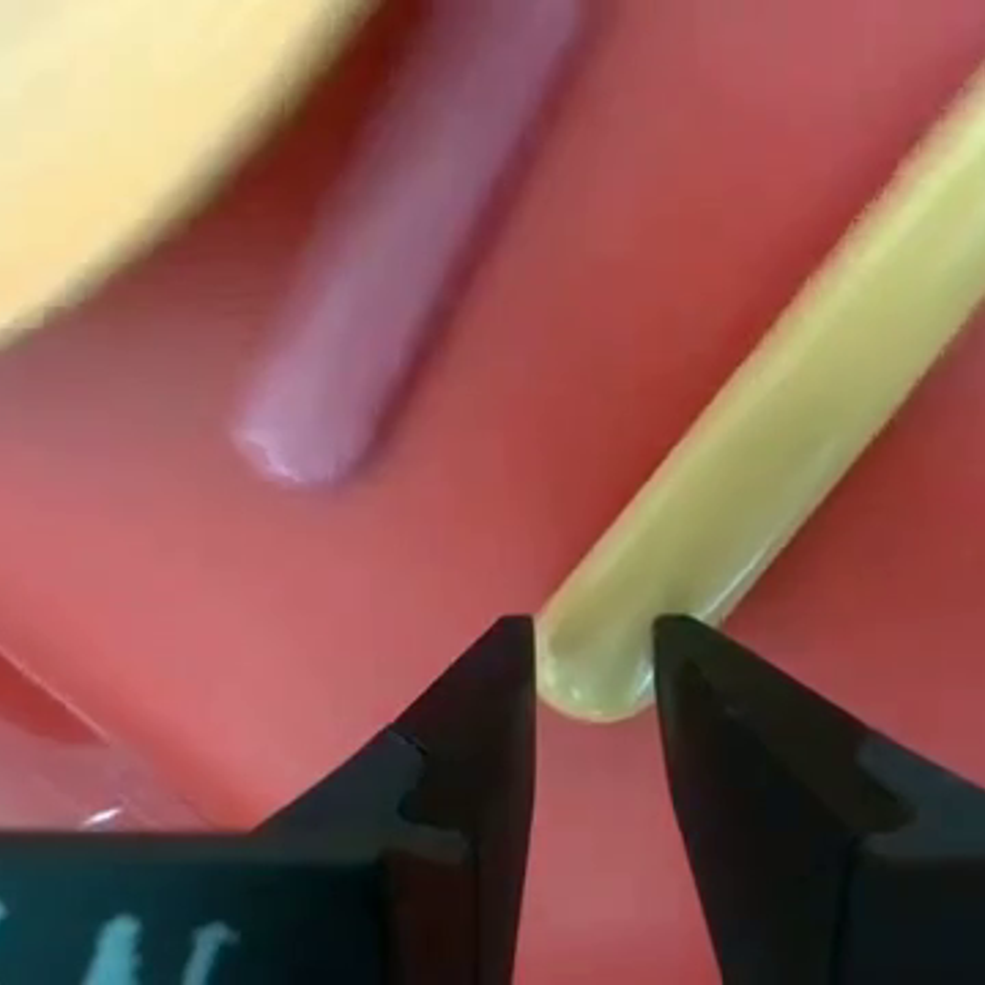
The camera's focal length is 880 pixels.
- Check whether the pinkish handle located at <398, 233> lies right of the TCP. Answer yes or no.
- no
